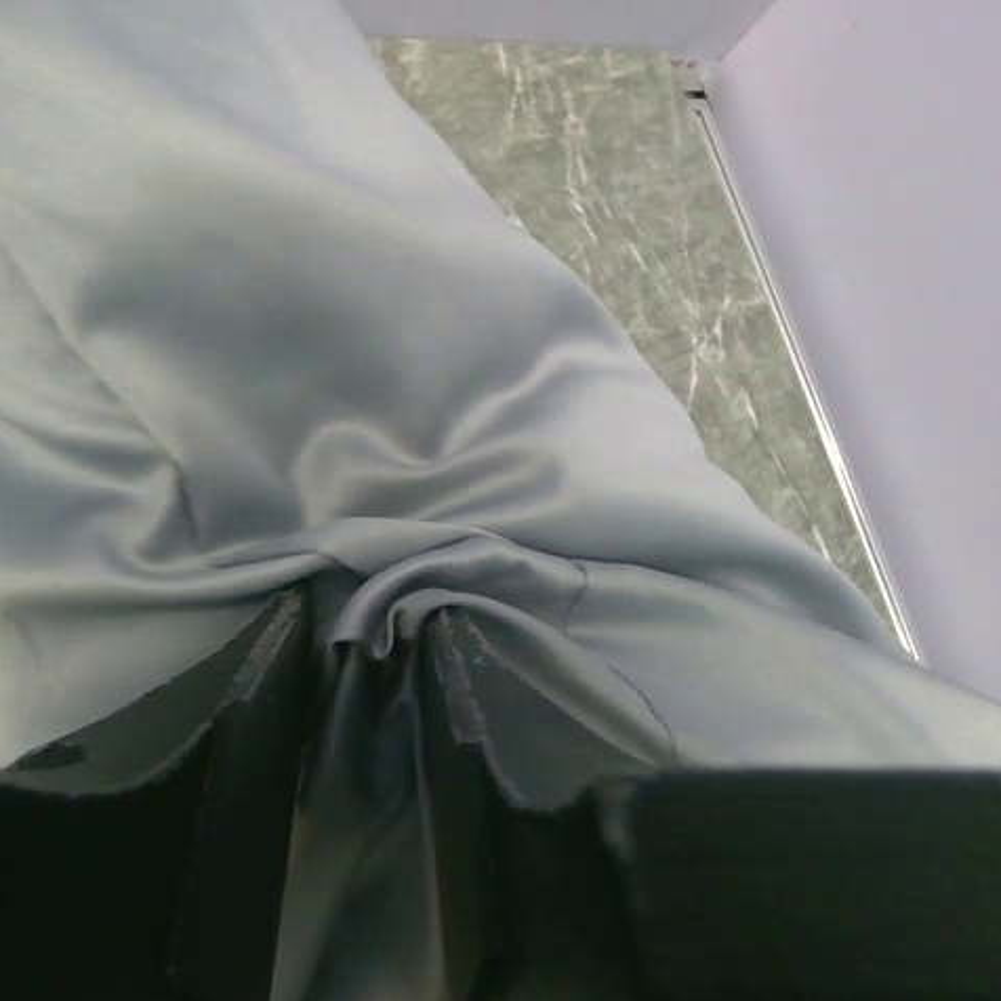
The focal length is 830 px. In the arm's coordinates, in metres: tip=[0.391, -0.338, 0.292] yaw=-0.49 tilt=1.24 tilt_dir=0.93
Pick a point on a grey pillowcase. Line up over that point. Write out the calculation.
Grey pillowcase: at (152, 316)
Going straight down, the gripper lands at: (365, 607)
Gap right in the picture ≈ -0.042 m
Gap up in the picture ≈ 0.062 m
Picture right, in the arm's axes = (cos(yaw), sin(yaw)) = (cos(-0.49), sin(-0.49)) = (0.882, -0.471)
Picture up, in the arm's axes = (-sin(yaw), cos(yaw)) = (0.471, 0.882)
Move = gap right * picture right + gap up * picture up = -0.042 * (0.882, -0.471) + 0.062 * (0.471, 0.882) = (-0.008, 0.074) m
New position = tip + move = (0.391, -0.338) + (-0.008, 0.074) = (0.383, -0.264) m
Distance to move = sqrt((-0.008)^2 + 0.074^2) = 0.074 m
Already lined up (within 0.02 m)? 0.074 >= 0.02, so no
